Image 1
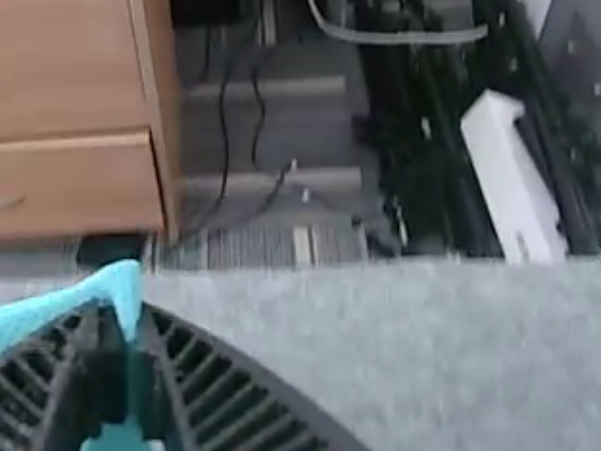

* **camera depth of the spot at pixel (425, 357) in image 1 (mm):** 387
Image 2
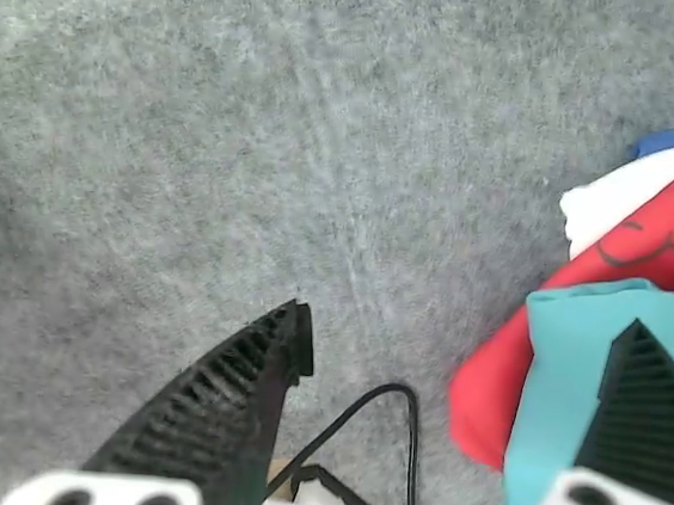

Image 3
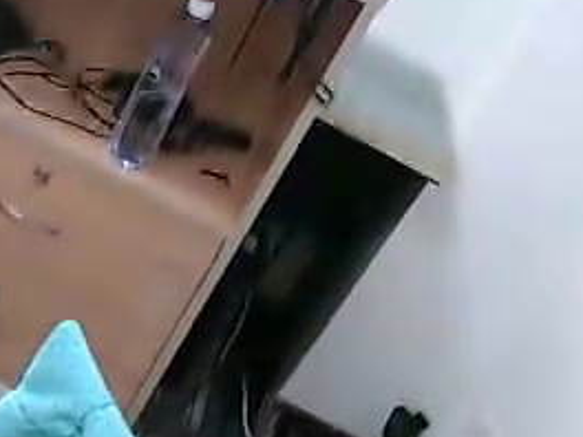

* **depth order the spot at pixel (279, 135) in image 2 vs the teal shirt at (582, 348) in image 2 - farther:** spot at pixel (279, 135) in image 2
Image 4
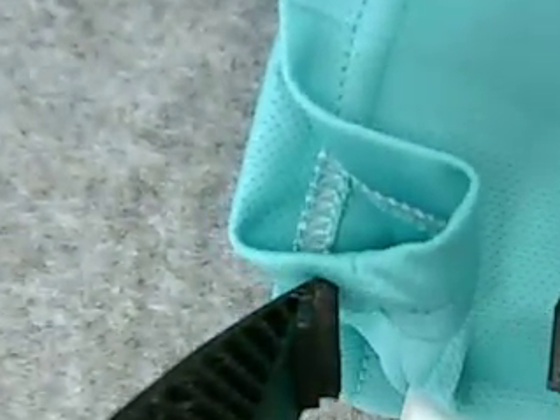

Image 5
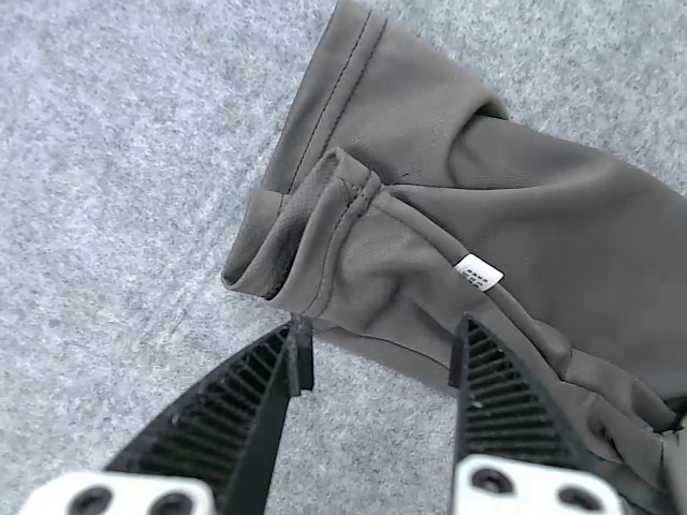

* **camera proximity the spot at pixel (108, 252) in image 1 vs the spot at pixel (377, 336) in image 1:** spot at pixel (377, 336) in image 1
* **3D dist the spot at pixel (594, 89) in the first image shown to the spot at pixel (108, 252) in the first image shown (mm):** 661
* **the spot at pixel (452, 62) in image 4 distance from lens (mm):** 124
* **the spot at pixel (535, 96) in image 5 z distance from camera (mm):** 201
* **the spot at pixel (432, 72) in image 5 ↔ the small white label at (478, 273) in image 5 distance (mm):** 77
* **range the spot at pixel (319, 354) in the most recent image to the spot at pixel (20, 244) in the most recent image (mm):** 133
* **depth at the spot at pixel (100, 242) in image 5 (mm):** 202
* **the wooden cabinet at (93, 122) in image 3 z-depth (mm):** 1263
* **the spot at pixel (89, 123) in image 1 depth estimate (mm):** 1066
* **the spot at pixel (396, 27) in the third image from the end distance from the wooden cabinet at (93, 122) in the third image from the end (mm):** 513
